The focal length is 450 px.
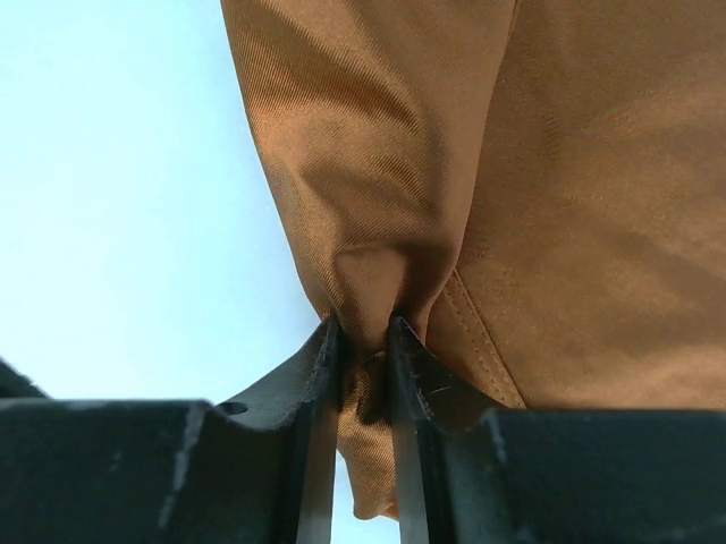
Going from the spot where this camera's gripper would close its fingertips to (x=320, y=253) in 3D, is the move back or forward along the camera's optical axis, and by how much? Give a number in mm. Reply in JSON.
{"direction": "back", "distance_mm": 23}

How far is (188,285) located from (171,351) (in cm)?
3.0

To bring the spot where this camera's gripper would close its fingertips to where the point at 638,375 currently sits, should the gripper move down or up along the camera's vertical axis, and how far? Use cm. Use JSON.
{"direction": "down", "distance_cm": 2.2}

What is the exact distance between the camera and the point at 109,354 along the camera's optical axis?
177 millimetres

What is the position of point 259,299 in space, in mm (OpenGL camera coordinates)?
(-38, -11, -166)

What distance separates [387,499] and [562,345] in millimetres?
81

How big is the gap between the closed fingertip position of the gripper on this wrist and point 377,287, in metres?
0.023

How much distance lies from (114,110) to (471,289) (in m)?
0.132

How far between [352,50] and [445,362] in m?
0.105

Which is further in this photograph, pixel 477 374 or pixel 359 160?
pixel 477 374

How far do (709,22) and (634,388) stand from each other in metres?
0.118

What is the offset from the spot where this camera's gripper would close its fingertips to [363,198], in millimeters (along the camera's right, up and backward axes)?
(2, 37, 22)

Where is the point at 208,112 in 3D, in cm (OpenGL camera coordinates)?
(-5.0, 5.1, -14.5)

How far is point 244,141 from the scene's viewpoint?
14.7 centimetres

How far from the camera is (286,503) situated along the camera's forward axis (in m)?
0.062

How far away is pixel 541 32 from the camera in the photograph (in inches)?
5.01

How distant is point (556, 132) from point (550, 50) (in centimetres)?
2.3

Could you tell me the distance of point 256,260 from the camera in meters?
0.161

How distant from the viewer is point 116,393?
0.183 m

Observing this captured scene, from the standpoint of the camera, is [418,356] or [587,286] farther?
[587,286]

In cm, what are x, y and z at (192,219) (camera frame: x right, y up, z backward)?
(-5.9, 1.8, -15.7)

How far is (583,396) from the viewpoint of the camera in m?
0.162

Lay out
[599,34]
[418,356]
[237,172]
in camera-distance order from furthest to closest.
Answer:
[237,172], [599,34], [418,356]

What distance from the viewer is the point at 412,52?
0.380 feet

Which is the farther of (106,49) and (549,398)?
(549,398)

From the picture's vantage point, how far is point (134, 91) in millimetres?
144

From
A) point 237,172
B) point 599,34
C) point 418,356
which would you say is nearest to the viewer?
point 418,356
